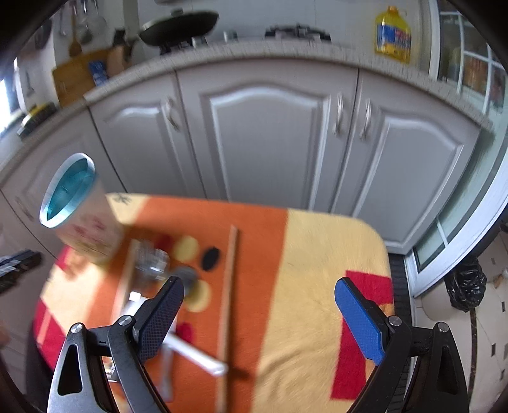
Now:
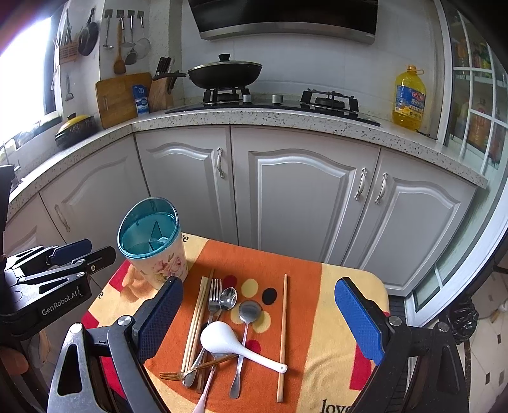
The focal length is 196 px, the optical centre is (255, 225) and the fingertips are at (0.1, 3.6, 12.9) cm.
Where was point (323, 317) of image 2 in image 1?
[288, 288]
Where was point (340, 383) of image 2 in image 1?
[315, 391]
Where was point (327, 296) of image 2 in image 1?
[295, 254]
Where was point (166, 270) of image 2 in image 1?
[86, 236]
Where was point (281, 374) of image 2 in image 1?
[221, 376]
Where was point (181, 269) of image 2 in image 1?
[109, 234]
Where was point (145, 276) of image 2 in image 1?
[74, 248]
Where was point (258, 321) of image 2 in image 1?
[193, 296]
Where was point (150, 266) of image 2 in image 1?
[66, 233]
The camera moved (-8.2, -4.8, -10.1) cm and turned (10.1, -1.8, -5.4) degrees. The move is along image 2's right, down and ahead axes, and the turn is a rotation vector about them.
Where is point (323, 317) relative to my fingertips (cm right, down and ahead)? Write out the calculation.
In image 1: (288, 288)
Lens distortion: too large to triangulate
Depth: about 30.1 cm
Right of the camera: about 11.8 cm
Down from the camera: about 16.1 cm
From the fingertips = (right, down, depth) - fingertips = (11.8, 16.1, 30.1) - (0.1, 3.6, 12.9) = (11.7, 12.5, 17.2) cm
Between the fingers? no
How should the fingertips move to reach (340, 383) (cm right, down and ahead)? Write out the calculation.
In image 1: (315, 391)
Lens distortion: too large to triangulate
Depth: about 20.5 cm
Right of the camera: about 13.0 cm
Down from the camera: about 24.2 cm
From the fingertips = (right, down, depth) - fingertips = (13.0, 24.2, 20.5) - (0.1, 3.6, 12.9) = (12.9, 20.6, 7.6) cm
Between the fingers? no
